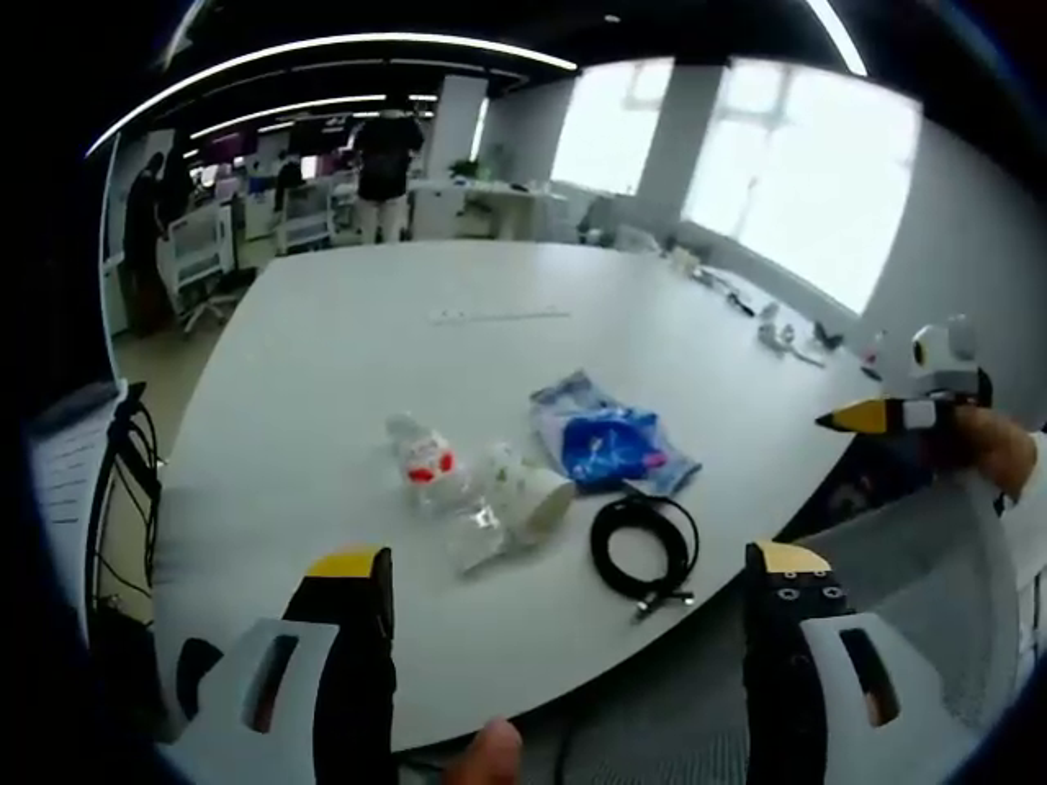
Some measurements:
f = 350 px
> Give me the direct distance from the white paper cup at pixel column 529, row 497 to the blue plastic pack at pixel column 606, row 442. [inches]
5.6
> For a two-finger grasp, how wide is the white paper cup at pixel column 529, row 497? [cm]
8.1
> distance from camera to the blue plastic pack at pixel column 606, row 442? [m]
0.393
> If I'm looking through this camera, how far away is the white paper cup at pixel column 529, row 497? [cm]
27.8
